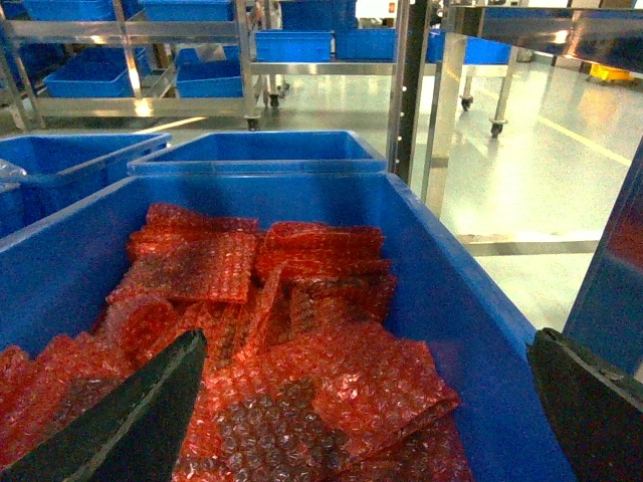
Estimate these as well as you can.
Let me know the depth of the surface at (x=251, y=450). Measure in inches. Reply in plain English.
Depth: 9 inches.
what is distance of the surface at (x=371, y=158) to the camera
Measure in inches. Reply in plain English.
The camera is 24 inches from the surface at (x=371, y=158).
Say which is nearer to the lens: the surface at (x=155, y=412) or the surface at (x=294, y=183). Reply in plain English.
The surface at (x=155, y=412) is nearer the lens.
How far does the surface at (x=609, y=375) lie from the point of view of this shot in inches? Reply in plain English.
It's roughly 3 inches from the lens.
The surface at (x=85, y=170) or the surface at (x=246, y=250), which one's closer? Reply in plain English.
The surface at (x=246, y=250) is closer.
